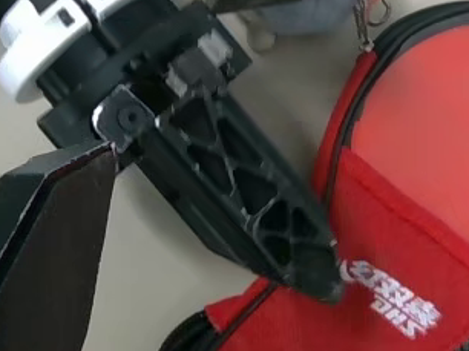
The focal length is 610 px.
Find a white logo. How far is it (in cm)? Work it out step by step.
Location: (383, 295)
Endpoints: (377, 312), (398, 280)
Span in the image = sqrt((398 - 377)**2 + (312 - 280)**2) = 38 px
Actual span ~ 1.3 cm
Depth = focal length * actual span / span in the image = 610 * 1.3 / 38 = 20.9 cm
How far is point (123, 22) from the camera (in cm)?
17.2
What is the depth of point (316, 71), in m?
0.277
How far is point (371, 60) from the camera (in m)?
0.268
